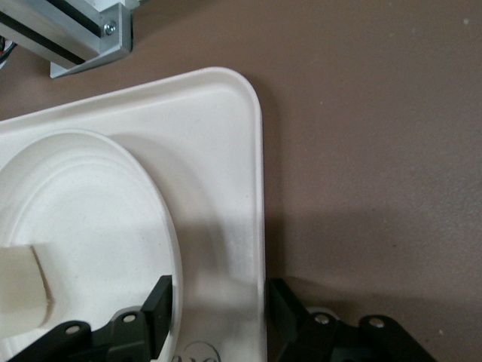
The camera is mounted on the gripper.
Give the horizontal offset in the image from the fingertips to the tray at (190, 126). Reply in plain English. It's 2.2 cm left.
Is 9 cm more than the distance from the fingertips to the plate at (79, 199)? True or false? false
How much reach is still needed along the approach axis to get level with the tray at (190, 126)? Reply in plain English. 3.3 cm along the approach axis.
